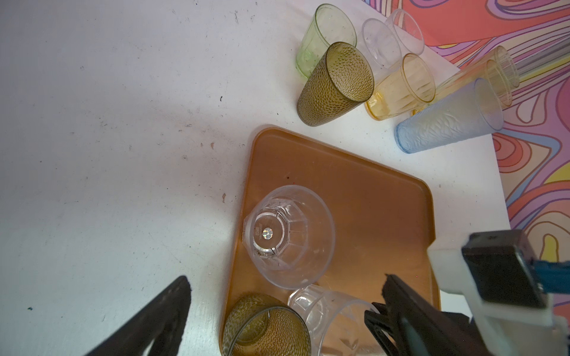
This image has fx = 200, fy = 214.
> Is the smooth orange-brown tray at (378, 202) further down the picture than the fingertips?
no
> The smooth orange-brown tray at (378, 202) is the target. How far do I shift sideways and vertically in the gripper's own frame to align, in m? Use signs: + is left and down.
[-0.167, 0.111]
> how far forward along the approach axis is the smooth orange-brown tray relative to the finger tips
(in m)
0.232
